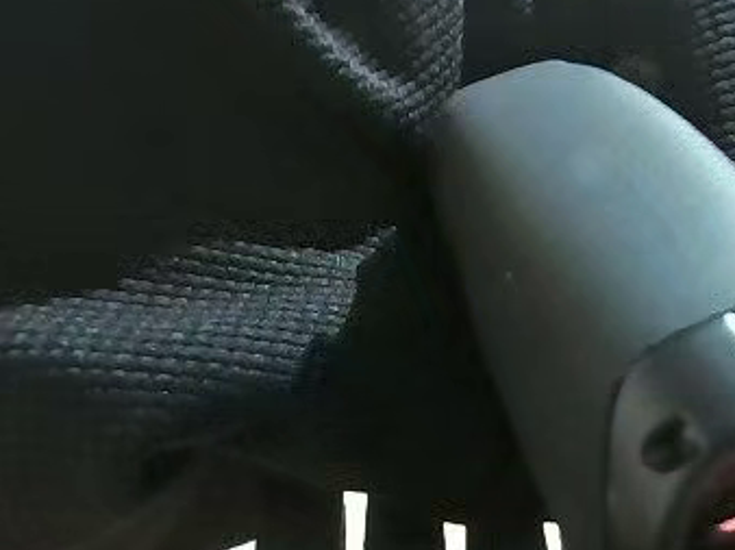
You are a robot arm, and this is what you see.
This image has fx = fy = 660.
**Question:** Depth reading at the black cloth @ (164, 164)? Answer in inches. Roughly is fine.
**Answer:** Roughly 4 inches.

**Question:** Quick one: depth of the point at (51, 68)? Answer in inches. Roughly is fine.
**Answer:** Somewhere near 4 inches.

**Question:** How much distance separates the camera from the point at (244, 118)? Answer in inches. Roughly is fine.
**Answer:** Maybe 4 inches.

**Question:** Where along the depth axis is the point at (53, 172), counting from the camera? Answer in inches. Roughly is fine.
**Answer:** It's roughly 4 inches from the lens.

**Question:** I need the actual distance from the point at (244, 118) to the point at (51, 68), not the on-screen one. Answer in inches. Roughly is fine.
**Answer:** The distance is about 1 inch.

